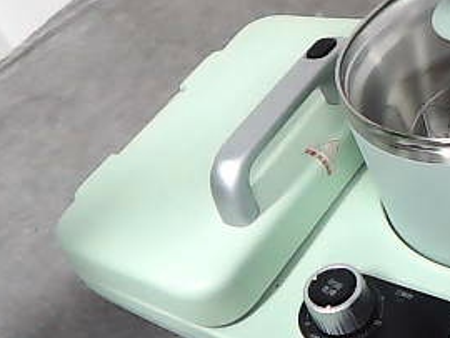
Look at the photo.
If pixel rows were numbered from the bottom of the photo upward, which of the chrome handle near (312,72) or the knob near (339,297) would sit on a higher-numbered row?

the chrome handle

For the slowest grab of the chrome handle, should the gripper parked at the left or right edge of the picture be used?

left

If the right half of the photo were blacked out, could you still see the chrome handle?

no

